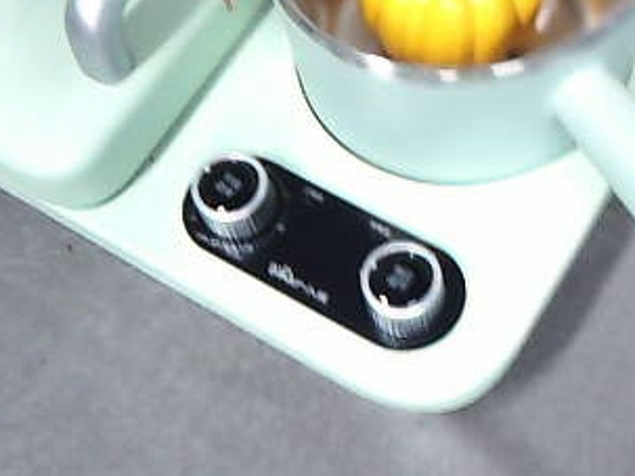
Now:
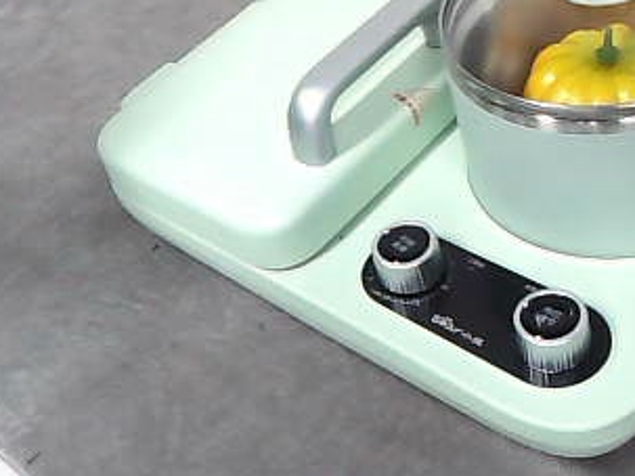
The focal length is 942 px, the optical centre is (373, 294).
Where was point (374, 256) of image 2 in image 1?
[194, 195]
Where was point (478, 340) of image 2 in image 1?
[323, 295]
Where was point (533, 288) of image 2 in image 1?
[380, 231]
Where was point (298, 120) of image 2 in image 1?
[81, 30]
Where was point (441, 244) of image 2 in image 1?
[272, 177]
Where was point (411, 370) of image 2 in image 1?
[251, 326]
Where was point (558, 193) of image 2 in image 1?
[405, 128]
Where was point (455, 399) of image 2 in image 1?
[303, 358]
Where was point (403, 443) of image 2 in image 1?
[248, 386]
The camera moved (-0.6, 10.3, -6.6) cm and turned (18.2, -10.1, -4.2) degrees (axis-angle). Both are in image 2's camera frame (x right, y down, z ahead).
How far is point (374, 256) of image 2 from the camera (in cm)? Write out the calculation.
Match in image 1: (194, 195)
Lens distortion: small
Corrected for the turn = (194, 195) rotated by (-18.2, 10.1, 4.2) degrees = (359, 490)
Disparity in y = 490 - 256 = 234 px
Pixels from centre = 490 - 294 = 196 px
Depth = (focal length * move down - pixels from centre * move ahead) / disparity = (942 * 10.3 - 196 * (-6.6)) / 234 = (9702.6 - (-1293.6)) / 234 = 10996.2 / 234 = 47.0 cm
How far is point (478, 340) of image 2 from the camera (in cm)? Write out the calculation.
Match in image 1: (323, 295)
Lens distortion: small
Corrected for the turn = (323, 295) rotated by (-18.2, 10.1, 4.2) degrees = (481, 609)
Disparity in y = 609 - 340 = 269 px
Pixels from centre = 609 - 294 = 315 px
Depth = (focal length * move down - pixels from centre * move ahead) / disparity = (942 * 10.3 - 315 * (-6.6)) / 269 = (9702.6 - (-2079)) / 269 = 11781.6 / 269 = 43.8 cm
